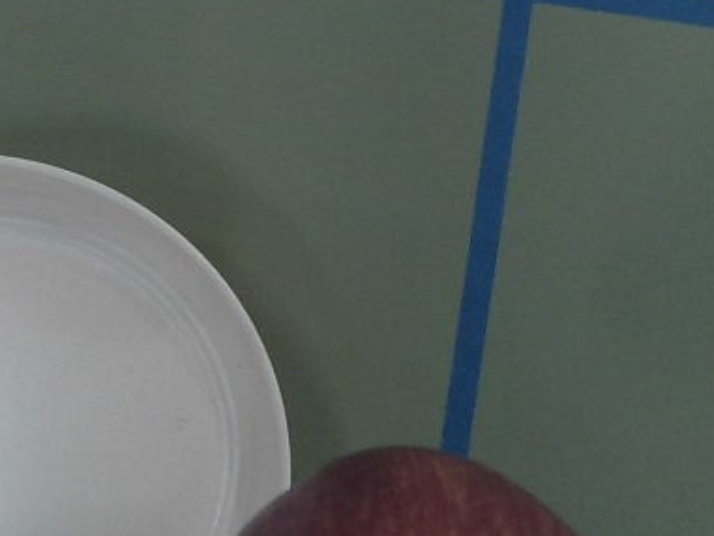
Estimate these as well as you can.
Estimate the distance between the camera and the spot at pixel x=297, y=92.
roughly 29.7 centimetres
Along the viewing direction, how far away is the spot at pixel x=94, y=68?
roughly 29.3 centimetres
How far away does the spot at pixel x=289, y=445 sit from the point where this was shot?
roughly 31.0 centimetres
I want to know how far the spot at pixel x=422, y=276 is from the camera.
roughly 30.6 centimetres
